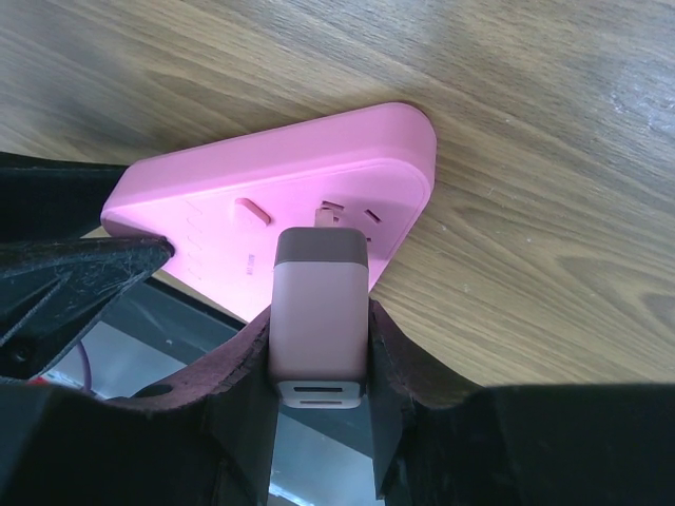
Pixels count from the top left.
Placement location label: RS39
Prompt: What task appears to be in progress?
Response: The gripper appears to be positioning the grey object at the slots of the pink item, possibly to insert or remove it.

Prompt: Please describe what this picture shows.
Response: A dark gripper holds a rounded grey block-like object above a pink, rounded-cornered item with small slots, which rests on a wood-grain surface while another black tool or gripper touches it from the left.

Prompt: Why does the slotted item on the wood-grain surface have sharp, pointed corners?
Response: Its visible corners are in fact rounded rather than sharp and pointed.

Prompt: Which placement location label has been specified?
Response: The specified placement location label is RS39.

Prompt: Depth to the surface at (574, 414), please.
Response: 3.2 cm.

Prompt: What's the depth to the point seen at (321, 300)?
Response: 11.1 cm.

